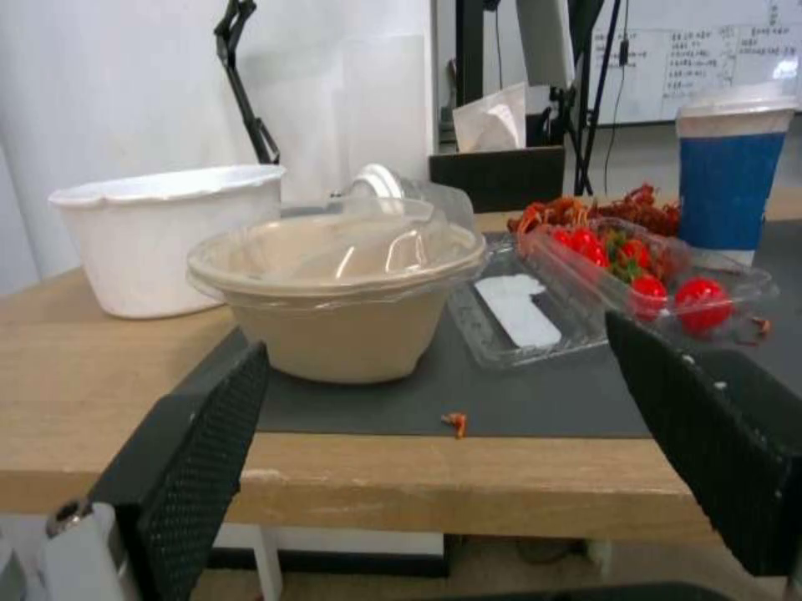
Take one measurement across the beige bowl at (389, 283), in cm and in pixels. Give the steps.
True span ≈ 14.9 cm
Edge pixels: (239, 323), (484, 259)
Apparent span = √((484 - 239)² + (323 - 259)²) = 253 px
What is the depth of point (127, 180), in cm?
49.0
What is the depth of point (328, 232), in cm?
33.1
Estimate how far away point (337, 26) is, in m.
0.753
